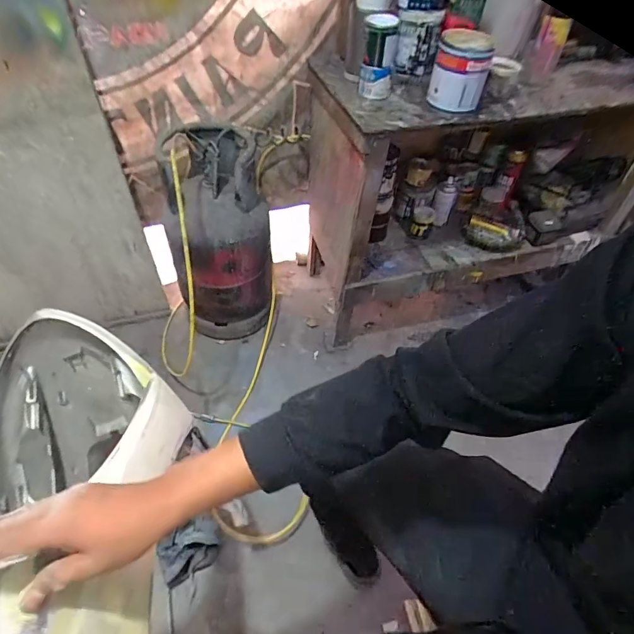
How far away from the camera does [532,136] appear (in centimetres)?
137.2

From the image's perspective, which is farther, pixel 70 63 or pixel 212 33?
pixel 212 33

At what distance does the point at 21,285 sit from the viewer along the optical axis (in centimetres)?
126.6

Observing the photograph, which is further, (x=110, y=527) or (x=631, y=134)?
(x=631, y=134)

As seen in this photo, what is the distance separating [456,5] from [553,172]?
23.91 inches

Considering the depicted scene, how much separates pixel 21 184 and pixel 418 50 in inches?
41.66

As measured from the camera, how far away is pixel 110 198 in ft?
3.84

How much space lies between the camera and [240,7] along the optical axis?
3.407 feet

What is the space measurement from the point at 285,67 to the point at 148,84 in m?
0.36

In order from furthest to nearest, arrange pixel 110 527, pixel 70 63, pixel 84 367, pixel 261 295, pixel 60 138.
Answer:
1. pixel 261 295
2. pixel 60 138
3. pixel 70 63
4. pixel 84 367
5. pixel 110 527

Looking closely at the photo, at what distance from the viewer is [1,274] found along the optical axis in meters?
1.23

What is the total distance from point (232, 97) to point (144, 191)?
37.8 cm

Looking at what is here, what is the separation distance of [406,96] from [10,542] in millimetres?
1080

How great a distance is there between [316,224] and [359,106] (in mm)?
503

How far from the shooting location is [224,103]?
118.8cm

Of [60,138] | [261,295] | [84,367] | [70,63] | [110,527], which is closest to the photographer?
[110,527]

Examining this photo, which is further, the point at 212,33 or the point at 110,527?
the point at 212,33

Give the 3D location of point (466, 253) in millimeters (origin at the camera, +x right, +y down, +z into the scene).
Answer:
(456, -193, 1296)

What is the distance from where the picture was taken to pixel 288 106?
48.00 inches

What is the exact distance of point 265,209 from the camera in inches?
45.22

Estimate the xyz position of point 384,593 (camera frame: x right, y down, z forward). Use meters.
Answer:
(0.146, 0.602, 0.925)

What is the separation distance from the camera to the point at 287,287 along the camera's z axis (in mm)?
1569

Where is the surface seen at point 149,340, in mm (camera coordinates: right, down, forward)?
(-544, 77, 1380)
